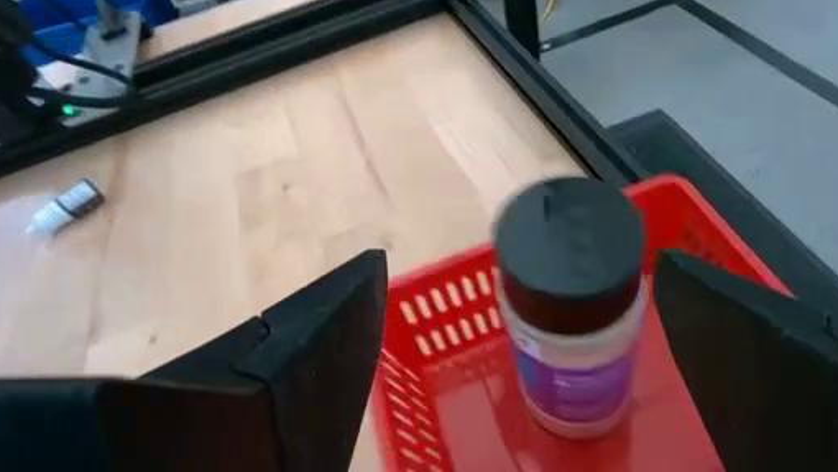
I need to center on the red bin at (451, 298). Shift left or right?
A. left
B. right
A
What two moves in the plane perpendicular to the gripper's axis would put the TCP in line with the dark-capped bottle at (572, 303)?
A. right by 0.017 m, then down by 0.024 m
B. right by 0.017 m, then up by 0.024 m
A
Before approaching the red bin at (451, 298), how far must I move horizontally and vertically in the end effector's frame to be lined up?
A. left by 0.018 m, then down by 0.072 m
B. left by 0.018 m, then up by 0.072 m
A
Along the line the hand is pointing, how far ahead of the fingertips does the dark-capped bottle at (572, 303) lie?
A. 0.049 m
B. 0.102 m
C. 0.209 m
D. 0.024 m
D
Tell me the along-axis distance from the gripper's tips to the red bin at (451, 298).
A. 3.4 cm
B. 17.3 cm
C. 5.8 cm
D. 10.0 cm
D
